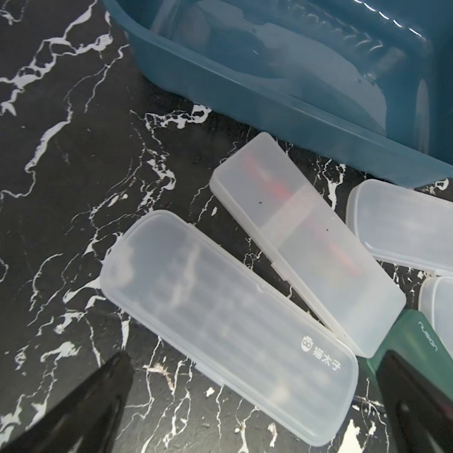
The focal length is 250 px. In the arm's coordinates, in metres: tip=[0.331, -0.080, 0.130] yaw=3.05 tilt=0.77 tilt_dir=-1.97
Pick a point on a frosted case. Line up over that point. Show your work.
Frosted case: pixel (228, 321)
Going straight down, the gripper lands at: (218, 326)
Error right in the picture ≈ 0.008 m
Error up in the picture ≈ 0.003 m
Picture right, in the arm's axes = (cos(yaw), sin(yaw)) = (cos(3.05), sin(3.05)) = (-0.996, 0.091)
Picture up, in the arm's axes = (-sin(yaw), cos(yaw)) = (-0.091, -0.996)
Move = error right × picture right + error up × picture up = 0.008 × (-0.996, 0.091) + 0.003 × (-0.091, -0.996) = (-0.008, -0.002) m
Target = tip + move = (0.331, -0.080) + (-0.008, -0.002) = (0.323, -0.082) m
Distance to move = √((-0.008)² + (-0.002)²) = 0.008 m
Lined up before the move (within 0.02 m)? 0.008 < 0.02, so yes
